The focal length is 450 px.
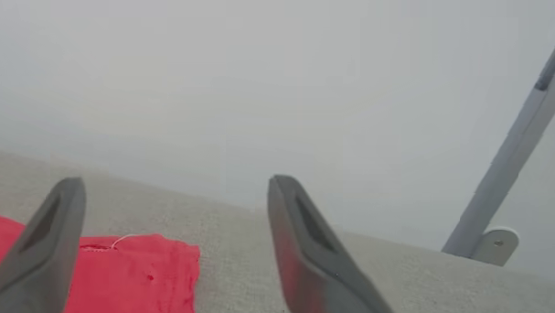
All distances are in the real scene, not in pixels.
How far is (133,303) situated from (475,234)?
0.50 metres

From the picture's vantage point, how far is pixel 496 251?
684 millimetres

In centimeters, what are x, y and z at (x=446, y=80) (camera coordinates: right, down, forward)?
(16.9, -7.9, 50.9)

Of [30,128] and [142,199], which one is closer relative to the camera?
[142,199]

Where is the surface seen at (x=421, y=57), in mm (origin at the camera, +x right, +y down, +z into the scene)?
(142, -101, 496)

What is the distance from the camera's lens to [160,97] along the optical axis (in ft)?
1.70

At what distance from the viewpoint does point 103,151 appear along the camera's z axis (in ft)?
1.83

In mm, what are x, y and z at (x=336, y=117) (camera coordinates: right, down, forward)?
(63, -44, 533)

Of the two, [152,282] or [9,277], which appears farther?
[152,282]

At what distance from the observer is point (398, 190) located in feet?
1.92

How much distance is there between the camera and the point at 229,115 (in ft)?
1.74

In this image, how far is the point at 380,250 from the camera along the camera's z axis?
1.354ft

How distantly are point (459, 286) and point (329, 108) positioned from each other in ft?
0.70

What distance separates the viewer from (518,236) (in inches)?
26.61

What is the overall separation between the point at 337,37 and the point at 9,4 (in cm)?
36.6

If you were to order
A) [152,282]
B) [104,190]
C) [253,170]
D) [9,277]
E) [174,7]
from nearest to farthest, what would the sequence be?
1. [9,277]
2. [152,282]
3. [104,190]
4. [174,7]
5. [253,170]

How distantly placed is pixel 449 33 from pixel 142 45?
0.31 metres

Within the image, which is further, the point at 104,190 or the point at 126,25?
the point at 126,25

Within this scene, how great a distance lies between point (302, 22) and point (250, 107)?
0.367 ft

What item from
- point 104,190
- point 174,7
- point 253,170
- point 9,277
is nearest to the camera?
point 9,277

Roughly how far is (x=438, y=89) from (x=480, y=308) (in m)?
0.23

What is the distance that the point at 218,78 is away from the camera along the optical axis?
505mm

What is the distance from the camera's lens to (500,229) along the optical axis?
0.67m
